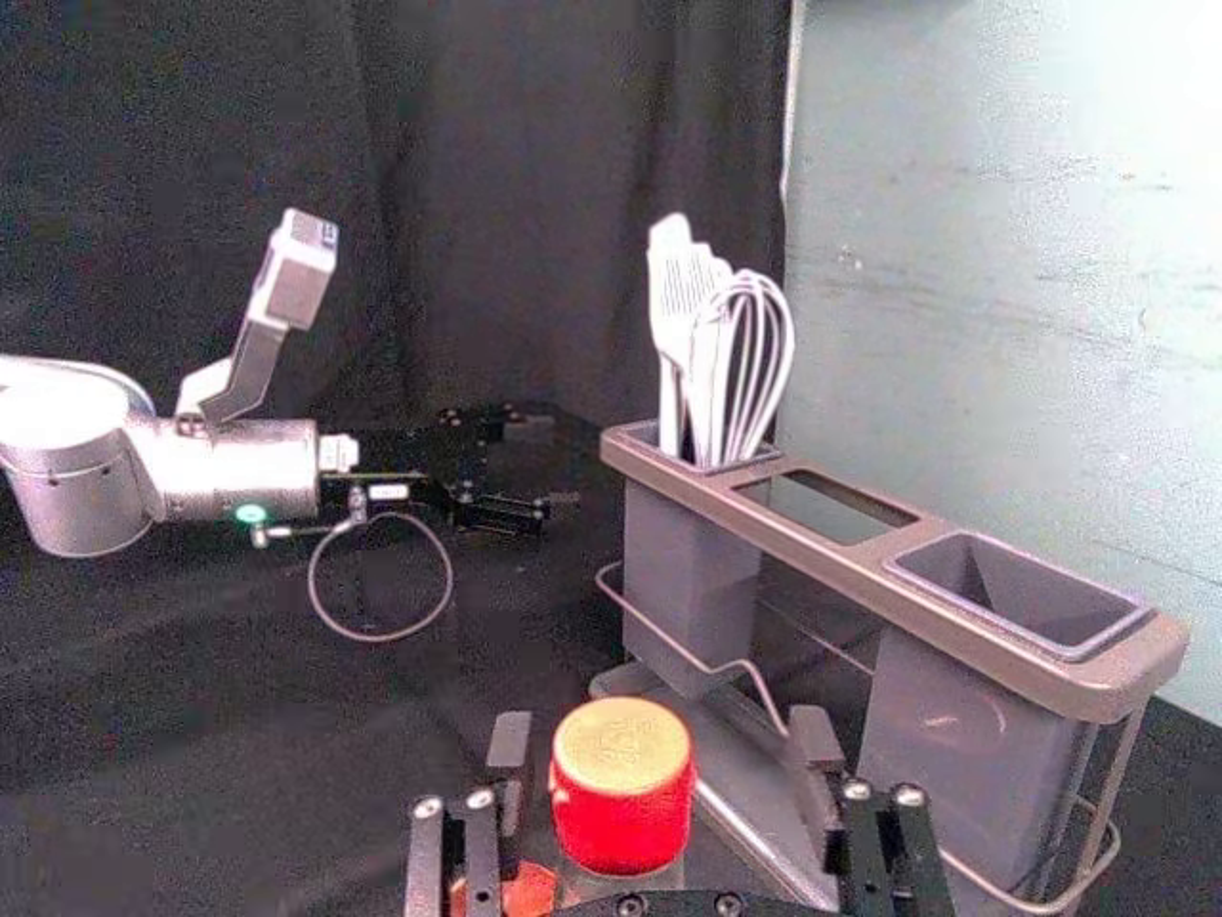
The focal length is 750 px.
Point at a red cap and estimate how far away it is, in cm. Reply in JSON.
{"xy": [621, 782], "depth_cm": 14.6}
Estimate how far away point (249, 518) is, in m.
0.419
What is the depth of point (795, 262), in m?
0.958
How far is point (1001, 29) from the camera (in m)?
0.700
